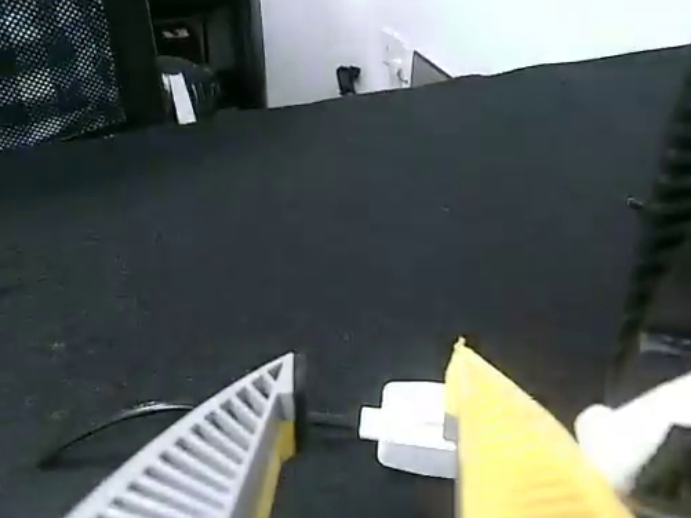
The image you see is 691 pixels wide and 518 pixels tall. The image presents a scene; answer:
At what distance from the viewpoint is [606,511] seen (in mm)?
86

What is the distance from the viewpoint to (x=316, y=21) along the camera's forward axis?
1583 mm

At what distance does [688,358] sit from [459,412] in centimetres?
3.6

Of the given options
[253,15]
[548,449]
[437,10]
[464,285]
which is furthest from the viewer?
[253,15]

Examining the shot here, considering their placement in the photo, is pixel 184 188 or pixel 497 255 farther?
pixel 184 188

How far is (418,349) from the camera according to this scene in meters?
0.27

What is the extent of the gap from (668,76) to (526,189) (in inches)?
7.86

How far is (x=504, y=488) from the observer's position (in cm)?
9.2

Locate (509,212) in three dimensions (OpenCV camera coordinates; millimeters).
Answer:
(90, -25, 345)

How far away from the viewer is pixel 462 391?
0.362ft

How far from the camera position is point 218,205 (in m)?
0.35

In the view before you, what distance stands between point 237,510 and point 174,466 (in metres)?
0.01

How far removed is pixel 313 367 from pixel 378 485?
0.194 feet

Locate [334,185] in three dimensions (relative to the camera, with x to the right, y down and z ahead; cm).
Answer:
(-0.6, -4.3, 36.6)

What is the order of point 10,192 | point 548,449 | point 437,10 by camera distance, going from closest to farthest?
1. point 548,449
2. point 10,192
3. point 437,10

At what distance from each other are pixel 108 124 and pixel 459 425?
0.52 meters

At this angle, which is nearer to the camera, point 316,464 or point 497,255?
point 316,464

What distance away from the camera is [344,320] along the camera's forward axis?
28.5 cm

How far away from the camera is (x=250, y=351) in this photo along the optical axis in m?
0.27

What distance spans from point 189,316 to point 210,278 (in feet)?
0.08

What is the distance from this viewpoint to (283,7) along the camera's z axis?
1.55 metres

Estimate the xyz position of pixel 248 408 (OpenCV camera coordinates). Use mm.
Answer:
(-17, 27, 111)

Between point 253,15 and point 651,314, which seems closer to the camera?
point 651,314
